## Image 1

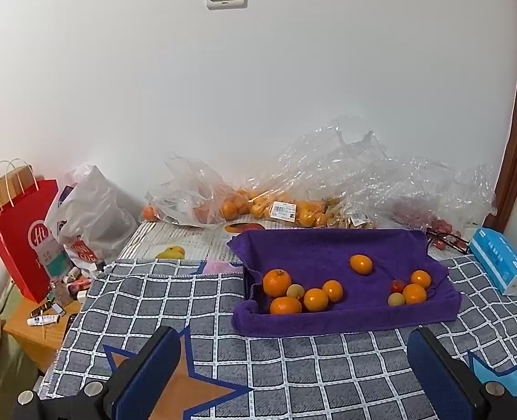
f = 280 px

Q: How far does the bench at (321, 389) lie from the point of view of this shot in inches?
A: approx. 10.3 in
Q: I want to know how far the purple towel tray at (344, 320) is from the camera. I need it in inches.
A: approx. 12.9 in
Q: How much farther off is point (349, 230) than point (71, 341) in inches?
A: approx. 8.3 in
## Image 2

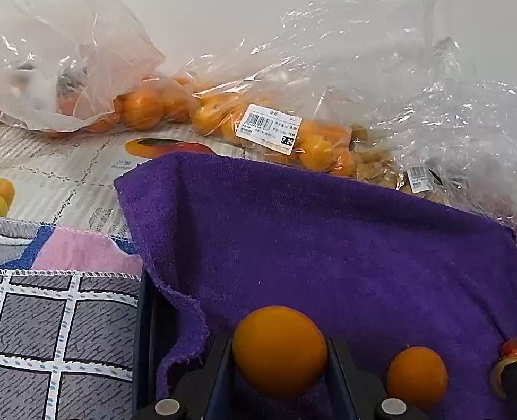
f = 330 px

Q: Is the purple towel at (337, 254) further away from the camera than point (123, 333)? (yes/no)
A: yes
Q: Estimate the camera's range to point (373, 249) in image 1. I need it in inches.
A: approx. 19.8 in
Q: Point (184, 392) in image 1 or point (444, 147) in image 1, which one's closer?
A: point (184, 392) in image 1
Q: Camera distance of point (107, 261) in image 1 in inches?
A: approx. 24.0 in
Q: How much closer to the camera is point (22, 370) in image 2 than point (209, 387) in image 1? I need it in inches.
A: 6.5 in
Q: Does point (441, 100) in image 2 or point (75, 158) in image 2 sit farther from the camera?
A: point (441, 100) in image 2
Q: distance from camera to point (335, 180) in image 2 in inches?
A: approx. 9.1 in
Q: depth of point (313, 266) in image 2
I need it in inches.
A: approx. 7.8 in
